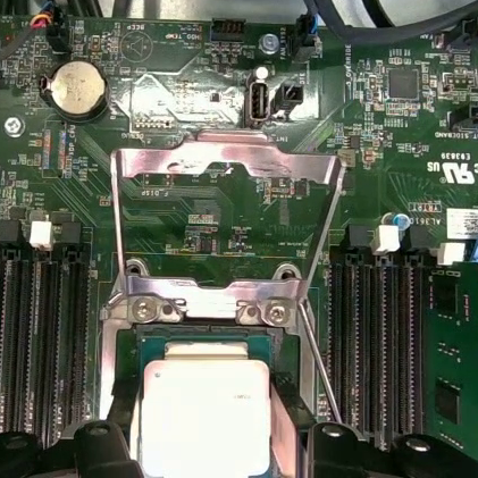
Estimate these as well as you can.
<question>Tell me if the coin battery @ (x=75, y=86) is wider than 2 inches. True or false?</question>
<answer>false</answer>
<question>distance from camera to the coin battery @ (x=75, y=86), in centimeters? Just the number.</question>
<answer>16.3</answer>
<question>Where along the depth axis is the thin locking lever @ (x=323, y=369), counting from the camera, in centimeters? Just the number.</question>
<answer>15.8</answer>
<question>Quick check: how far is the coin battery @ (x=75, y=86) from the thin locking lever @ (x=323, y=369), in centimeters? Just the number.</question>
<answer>13.4</answer>
